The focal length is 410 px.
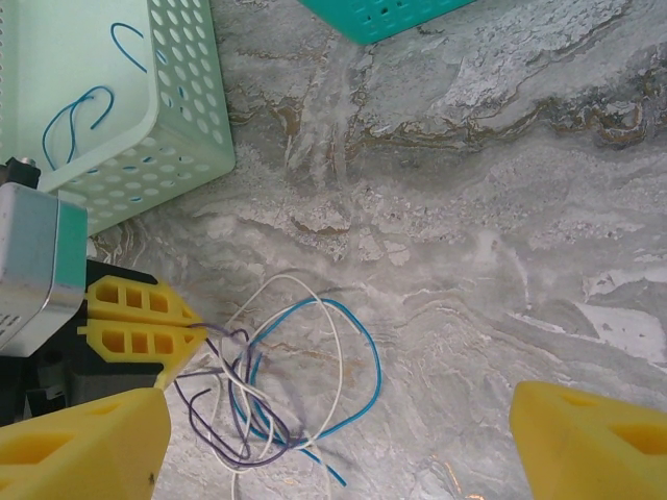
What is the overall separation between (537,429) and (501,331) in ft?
0.395

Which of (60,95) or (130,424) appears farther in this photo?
(60,95)

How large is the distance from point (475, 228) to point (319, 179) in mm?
98

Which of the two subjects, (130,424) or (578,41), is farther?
(578,41)

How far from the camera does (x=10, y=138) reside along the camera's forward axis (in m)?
0.383

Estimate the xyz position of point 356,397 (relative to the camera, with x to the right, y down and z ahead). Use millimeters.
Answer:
(12, 79, 219)

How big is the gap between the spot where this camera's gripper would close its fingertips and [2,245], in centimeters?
10.2

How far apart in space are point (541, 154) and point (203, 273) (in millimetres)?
215

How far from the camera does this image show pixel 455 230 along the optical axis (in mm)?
215

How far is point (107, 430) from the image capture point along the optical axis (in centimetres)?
7.2

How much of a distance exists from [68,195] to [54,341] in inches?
4.73

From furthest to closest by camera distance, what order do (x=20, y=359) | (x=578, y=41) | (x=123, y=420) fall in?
(x=578, y=41), (x=20, y=359), (x=123, y=420)

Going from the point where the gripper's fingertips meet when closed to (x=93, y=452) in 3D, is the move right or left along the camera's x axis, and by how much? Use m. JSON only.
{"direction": "left", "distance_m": 0.041}

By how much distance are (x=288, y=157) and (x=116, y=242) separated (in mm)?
158

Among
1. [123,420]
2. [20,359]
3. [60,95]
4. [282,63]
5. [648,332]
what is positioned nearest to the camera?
[123,420]

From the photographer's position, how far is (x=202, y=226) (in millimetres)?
283

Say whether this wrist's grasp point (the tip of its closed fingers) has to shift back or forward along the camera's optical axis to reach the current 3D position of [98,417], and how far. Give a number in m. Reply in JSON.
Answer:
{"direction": "back", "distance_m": 0.017}

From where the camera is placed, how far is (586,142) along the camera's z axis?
0.198 m

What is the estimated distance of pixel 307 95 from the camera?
0.269 metres

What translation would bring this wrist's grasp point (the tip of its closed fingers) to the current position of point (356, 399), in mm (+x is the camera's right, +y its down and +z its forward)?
(11, 45, 125)

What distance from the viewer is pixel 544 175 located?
0.202 m

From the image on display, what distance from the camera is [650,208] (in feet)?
0.597

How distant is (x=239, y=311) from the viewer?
25.9 cm

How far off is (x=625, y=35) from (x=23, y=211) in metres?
0.267

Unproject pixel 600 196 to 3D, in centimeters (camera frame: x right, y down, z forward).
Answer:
(12.6, -2.6, 19.1)

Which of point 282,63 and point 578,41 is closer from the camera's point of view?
point 578,41

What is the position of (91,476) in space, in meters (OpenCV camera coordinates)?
(-0.040, 0.038, 0.067)
